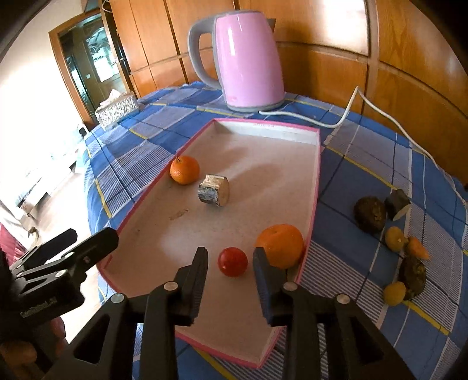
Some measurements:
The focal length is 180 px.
Would you mind estimating how wide the red tomato is? Tell me briefly.
=> Maybe 2.5 cm.
9 cm wide hole, the cut log-like chunk pass or not
(yes/no)
=> yes
Which one is deeper in the image, the pink-rimmed tray or the pink electric kettle? Tell me briefly.
=> the pink electric kettle
How far from the camera would you say the red tomato is? Answer in a sentence.
=> The camera is 13.8 cm from the red tomato.
Using depth, how far is the red tomato @ column 233, row 262 from the cut log-like chunk @ column 214, row 191? Answer in a sentence.
=> They're about 7.5 cm apart.
